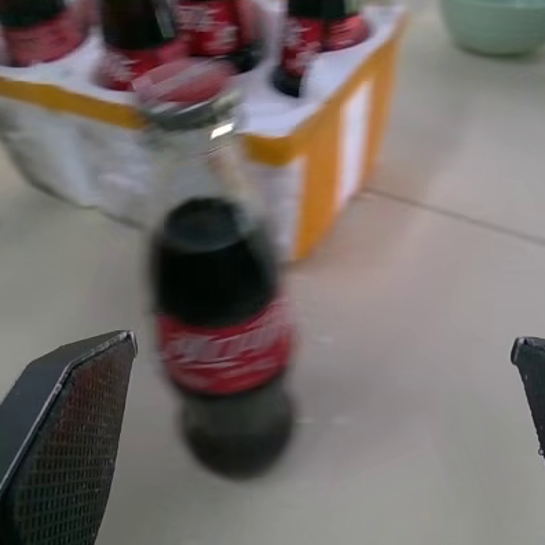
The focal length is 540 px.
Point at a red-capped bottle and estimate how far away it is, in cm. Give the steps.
Location: (41, 30)
Opposite edges: (2, 32), (75, 14)
Apparent span = sqrt((75 - 2)**2 + (32 - 14)**2) = 75 px
Physical span ~ 4.9 cm
Depth = focal length * physical span / apparent span = 540 * 4.9 / 75 = 35.3 cm
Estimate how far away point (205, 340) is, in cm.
18.6
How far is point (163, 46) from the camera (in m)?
0.312
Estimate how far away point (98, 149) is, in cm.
33.0
